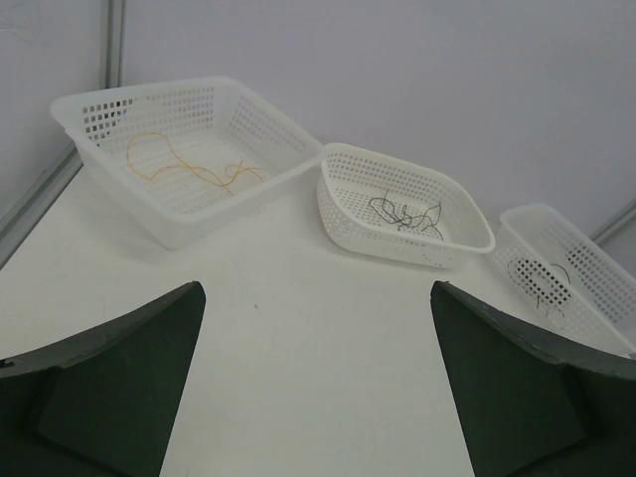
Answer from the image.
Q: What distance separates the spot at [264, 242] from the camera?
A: 62.4 cm
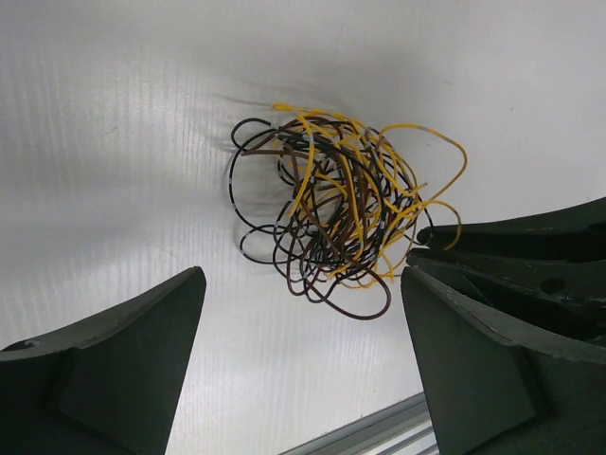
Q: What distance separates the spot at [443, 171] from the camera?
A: 27.4 cm
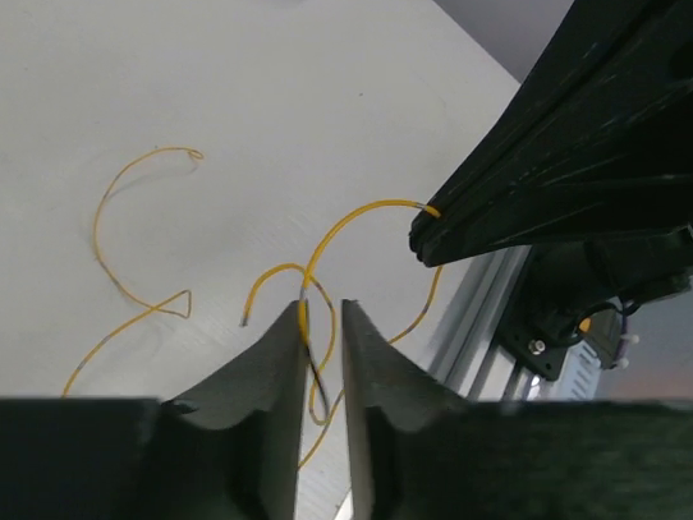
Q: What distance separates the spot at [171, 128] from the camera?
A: 37.4 cm
